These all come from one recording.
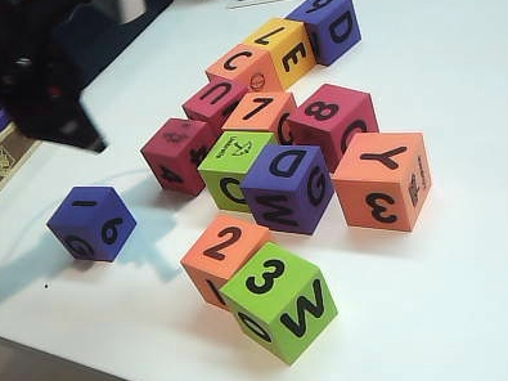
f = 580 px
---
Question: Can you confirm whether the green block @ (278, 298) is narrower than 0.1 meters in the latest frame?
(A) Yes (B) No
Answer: A

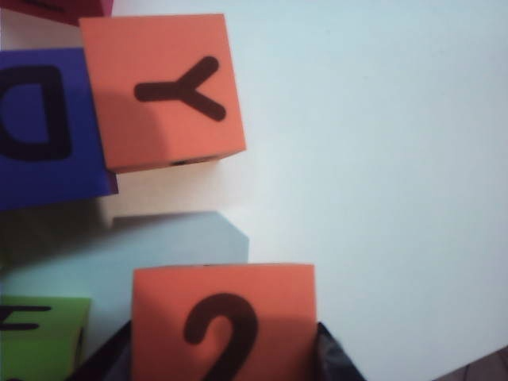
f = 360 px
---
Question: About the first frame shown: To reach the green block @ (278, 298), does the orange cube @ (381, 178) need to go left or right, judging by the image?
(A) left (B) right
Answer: A

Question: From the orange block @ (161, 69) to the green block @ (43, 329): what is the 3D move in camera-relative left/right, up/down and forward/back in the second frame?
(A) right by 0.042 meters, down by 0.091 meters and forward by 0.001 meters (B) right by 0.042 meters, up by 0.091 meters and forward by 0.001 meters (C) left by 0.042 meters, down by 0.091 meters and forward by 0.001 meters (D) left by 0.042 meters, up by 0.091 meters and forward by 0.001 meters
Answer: C

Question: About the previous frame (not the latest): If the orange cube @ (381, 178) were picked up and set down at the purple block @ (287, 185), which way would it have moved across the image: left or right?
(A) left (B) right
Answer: A

